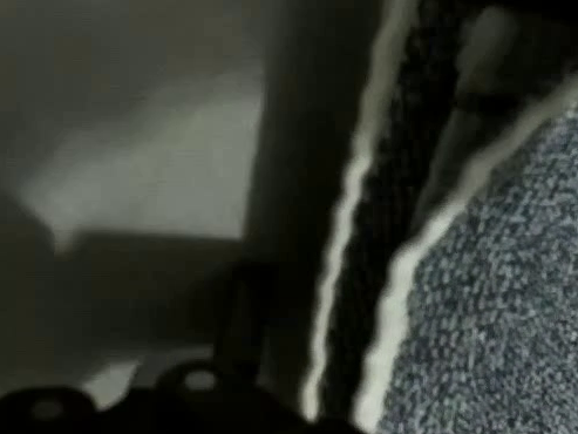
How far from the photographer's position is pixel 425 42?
14.3 centimetres

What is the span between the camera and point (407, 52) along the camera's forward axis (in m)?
0.141

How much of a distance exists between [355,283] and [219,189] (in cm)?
3.0

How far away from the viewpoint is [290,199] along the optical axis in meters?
0.158

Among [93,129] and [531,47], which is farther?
[531,47]

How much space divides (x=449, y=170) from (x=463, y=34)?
0.081ft

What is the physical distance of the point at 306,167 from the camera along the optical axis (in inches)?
6.22

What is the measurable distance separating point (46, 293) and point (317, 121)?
0.186 ft

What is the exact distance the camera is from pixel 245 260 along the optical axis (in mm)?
154

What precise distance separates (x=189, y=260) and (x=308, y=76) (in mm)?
38

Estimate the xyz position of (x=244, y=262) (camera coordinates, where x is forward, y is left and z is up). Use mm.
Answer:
(154, 8, -8)

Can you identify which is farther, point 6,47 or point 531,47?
point 531,47

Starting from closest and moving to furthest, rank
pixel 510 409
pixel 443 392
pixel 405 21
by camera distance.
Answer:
pixel 405 21 < pixel 443 392 < pixel 510 409

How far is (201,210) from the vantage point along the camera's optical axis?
14.3cm

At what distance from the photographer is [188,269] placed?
14.5 centimetres

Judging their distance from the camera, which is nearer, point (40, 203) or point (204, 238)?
point (40, 203)

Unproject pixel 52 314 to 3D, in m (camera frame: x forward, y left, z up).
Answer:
(0.128, 0.034, -0.014)

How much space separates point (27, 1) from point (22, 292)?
4.0cm

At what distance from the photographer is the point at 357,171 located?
0.484 ft

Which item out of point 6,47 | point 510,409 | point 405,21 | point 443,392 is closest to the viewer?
point 6,47

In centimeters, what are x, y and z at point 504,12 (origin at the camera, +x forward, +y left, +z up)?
(15.2, -3.9, 3.7)

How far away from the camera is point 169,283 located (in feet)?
0.470
